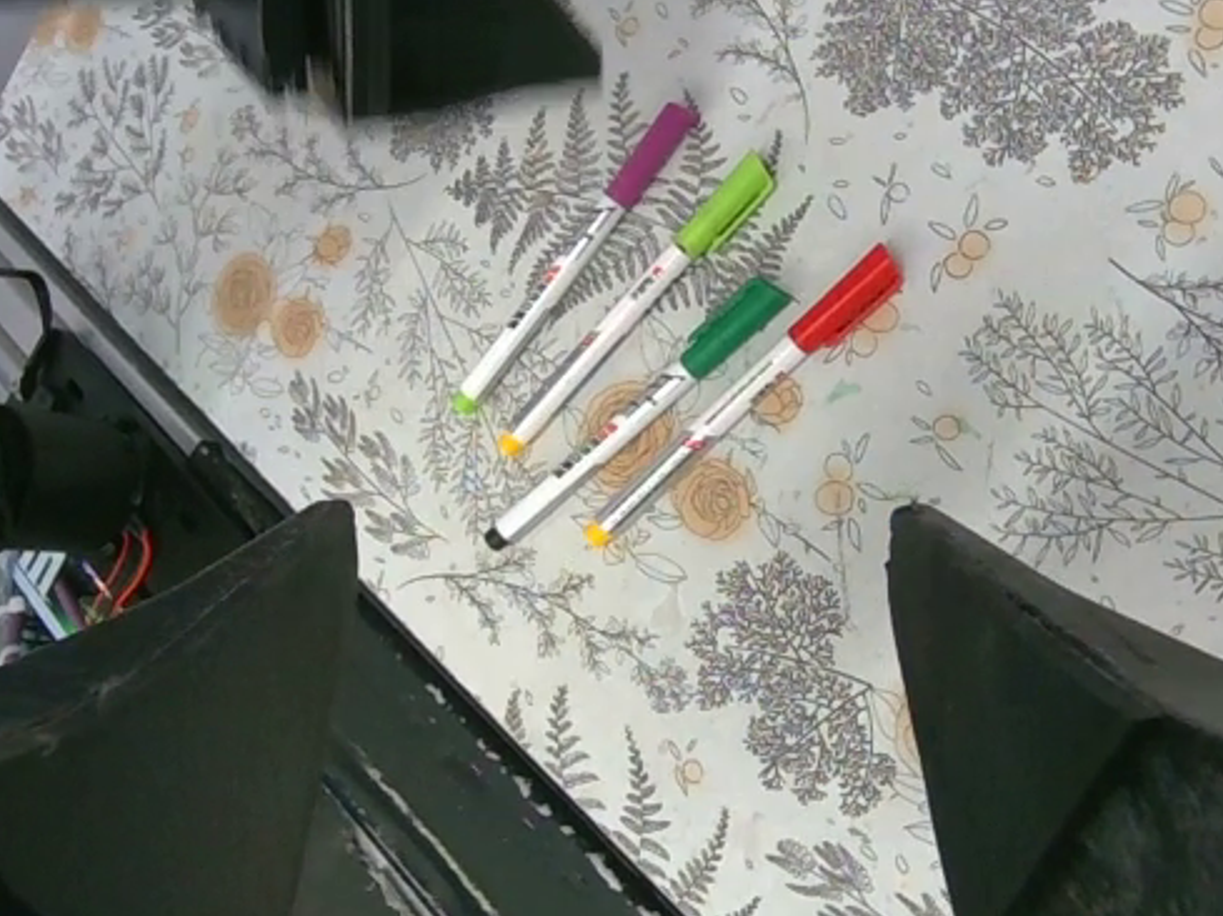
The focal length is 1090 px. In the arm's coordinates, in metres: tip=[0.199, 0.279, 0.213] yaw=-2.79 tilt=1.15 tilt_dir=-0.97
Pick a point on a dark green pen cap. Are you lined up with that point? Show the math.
Dark green pen cap: pixel (761, 299)
Spot straight below the gripper: (957, 578)
Gap right in the picture ~ -0.058 m
Gap up in the picture ~ 0.093 m
Picture right, in the arm's axes = (cos(yaw), sin(yaw)) = (cos(-2.79), sin(-2.79)) = (-0.939, -0.344)
Picture up, in the arm's axes = (-sin(yaw), cos(yaw)) = (0.344, -0.939)
Move = gap right * picture right + gap up * picture up = -0.058 * (-0.939, -0.344) + 0.093 * (0.344, -0.939) = (0.086, -0.067) m
Goal = tip + move = (0.199, 0.279) + (0.086, -0.067) = (0.285, 0.212) m
Distance to move = sqrt(0.086**2 + (-0.067)**2) = 0.109 m
Lined up (within 0.02 m)? 0.109 >= 0.02, so no
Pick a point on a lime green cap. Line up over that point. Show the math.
Lime green cap: pixel (746, 186)
Spot straight below the gripper: (957, 578)
Gap right in the picture ~ -0.062 m
Gap up in the picture ~ 0.133 m
Picture right, in the arm's axes = (cos(yaw), sin(yaw)) = (cos(-2.79), sin(-2.79)) = (-0.939, -0.344)
Picture up, in the arm's axes = (-sin(yaw), cos(yaw)) = (0.344, -0.939)
Move = gap right * picture right + gap up * picture up = -0.062 * (-0.939, -0.344) + 0.133 * (0.344, -0.939) = (0.104, -0.104) m
Goal = tip + move = (0.199, 0.279) + (0.104, -0.104) = (0.303, 0.175) m
Distance to move = sqrt(0.104**2 + (-0.104)**2) = 0.147 m
Already lined up (within 0.02 m)? 0.147 >= 0.02, so no
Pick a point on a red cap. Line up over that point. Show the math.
Red cap: pixel (871, 279)
Spot straight below the gripper: (957, 578)
Gap right in the picture ~ -0.019 m
Gap up in the picture ~ 0.093 m
Picture right, in the arm's axes = (cos(yaw), sin(yaw)) = (cos(-2.79), sin(-2.79)) = (-0.939, -0.344)
Picture up, in the arm's axes = (-sin(yaw), cos(yaw)) = (0.344, -0.939)
Move = gap right * picture right + gap up * picture up = -0.019 * (-0.939, -0.344) + 0.093 * (0.344, -0.939) = (0.050, -0.081) m
Goal = tip + move = (0.199, 0.279) + (0.050, -0.081) = (0.249, 0.198) m
Distance to move = sqrt(0.050**2 + (-0.081)**2) = 0.095 m
Already lined up (within 0.02 m)? 0.095 >= 0.02, so no
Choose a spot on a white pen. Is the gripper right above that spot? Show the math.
White pen: pixel (674, 123)
Spot straight below the gripper: (957, 578)
Gap right in the picture ~ -0.089 m
Gap up in the picture ~ 0.163 m
Picture right, in the arm's axes = (cos(yaw), sin(yaw)) = (cos(-2.79), sin(-2.79)) = (-0.939, -0.344)
Picture up, in the arm's axes = (-sin(yaw), cos(yaw)) = (0.344, -0.939)
Move = gap right * picture right + gap up * picture up = -0.089 * (-0.939, -0.344) + 0.163 * (0.344, -0.939) = (0.140, -0.122) m
Goal = tip + move = (0.199, 0.279) + (0.140, -0.122) = (0.339, 0.157) m
Distance to move = sqrt(0.140**2 + (-0.122)**2) = 0.186 m
Lined up (within 0.02 m)? 0.186 >= 0.02, so no
